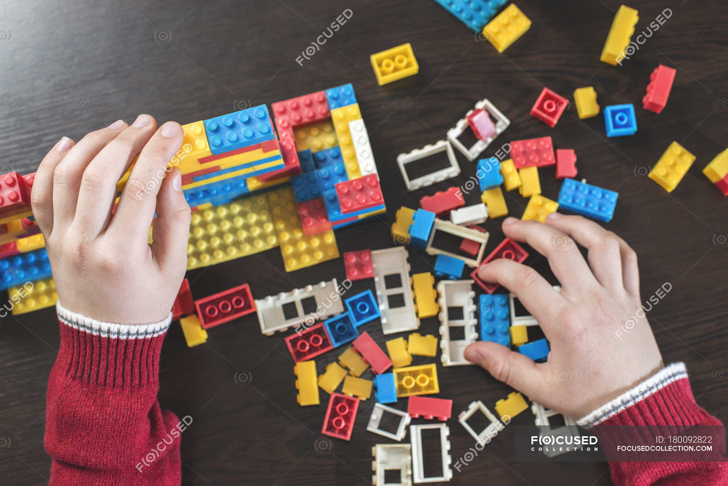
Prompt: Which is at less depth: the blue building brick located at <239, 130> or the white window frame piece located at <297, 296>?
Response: the blue building brick

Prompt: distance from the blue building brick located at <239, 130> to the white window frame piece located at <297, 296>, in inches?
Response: 4.3 in

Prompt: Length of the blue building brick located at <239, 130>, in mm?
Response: 31 mm

